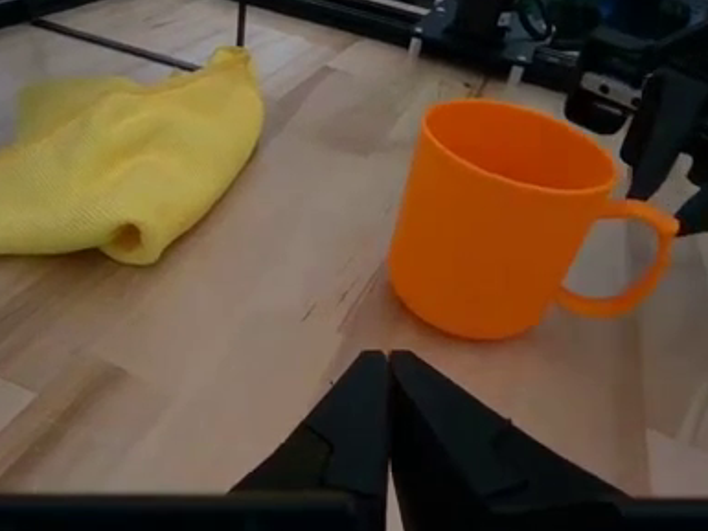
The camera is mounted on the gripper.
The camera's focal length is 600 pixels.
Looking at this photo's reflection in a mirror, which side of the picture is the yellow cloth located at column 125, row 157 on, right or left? Right.
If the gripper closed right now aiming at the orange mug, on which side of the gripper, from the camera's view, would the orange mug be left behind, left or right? Right.
